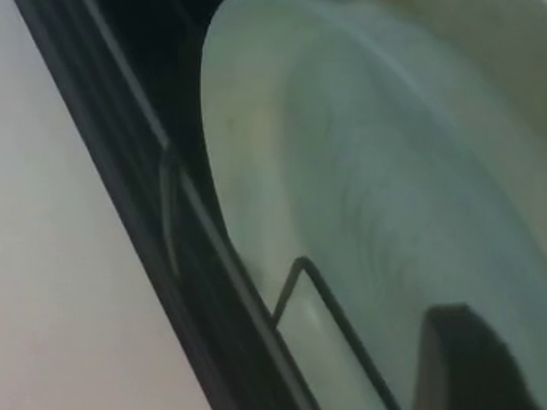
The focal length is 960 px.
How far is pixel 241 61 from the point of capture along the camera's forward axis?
26.2 cm

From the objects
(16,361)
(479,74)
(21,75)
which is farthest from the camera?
(21,75)

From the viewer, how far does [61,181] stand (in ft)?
1.233

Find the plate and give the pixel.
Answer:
(394, 227)

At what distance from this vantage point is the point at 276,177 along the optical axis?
0.952ft

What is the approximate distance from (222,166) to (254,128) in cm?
2.2

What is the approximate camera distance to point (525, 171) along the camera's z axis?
17.6cm

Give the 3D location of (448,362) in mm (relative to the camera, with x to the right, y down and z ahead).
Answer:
(18, 16, 100)

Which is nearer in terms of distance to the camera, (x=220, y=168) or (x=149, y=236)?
(x=220, y=168)

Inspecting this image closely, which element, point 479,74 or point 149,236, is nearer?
point 479,74

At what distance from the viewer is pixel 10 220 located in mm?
366

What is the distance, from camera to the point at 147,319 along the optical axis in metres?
0.354

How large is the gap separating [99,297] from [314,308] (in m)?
0.104

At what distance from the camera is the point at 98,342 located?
349 millimetres

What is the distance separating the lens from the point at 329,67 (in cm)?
23.6

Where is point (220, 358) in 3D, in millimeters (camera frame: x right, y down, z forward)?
(-18, 51, 323)

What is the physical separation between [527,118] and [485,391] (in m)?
0.095

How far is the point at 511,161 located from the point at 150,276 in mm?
206
